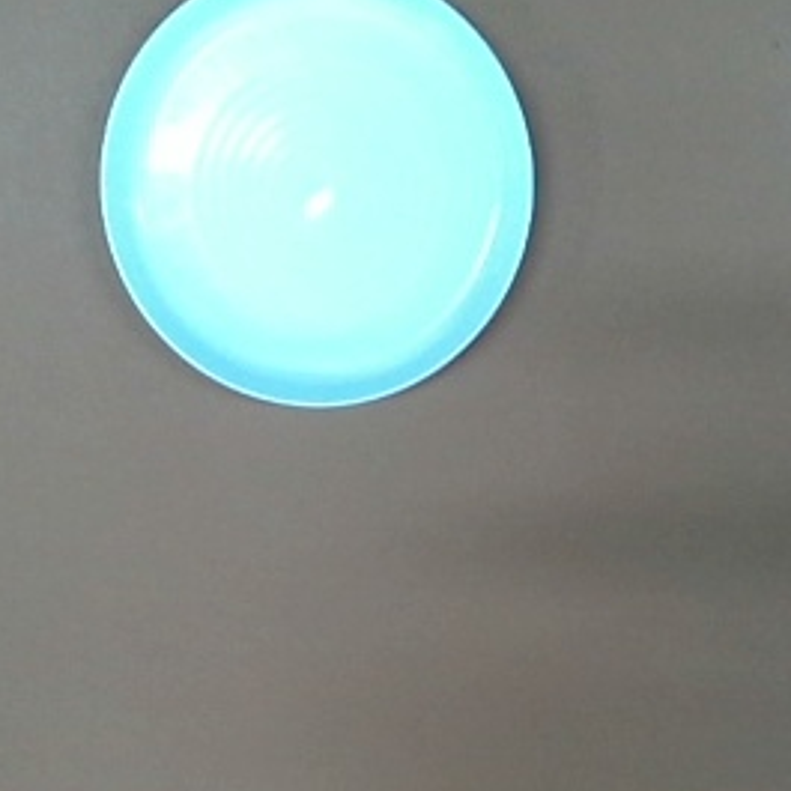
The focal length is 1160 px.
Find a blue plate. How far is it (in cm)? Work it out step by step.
Location: (317, 183)
Edges: (99, 183), (535, 183)
Size in pixels = 535 - 99 = 436 px
Real size ≈ 18.9 cm
Distance from the camera = focal length * real size / size in pixels = 1160 * 18.9 / 436 = 50.3 cm
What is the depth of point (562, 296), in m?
0.523
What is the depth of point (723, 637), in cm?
56.3
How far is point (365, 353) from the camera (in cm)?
52.5
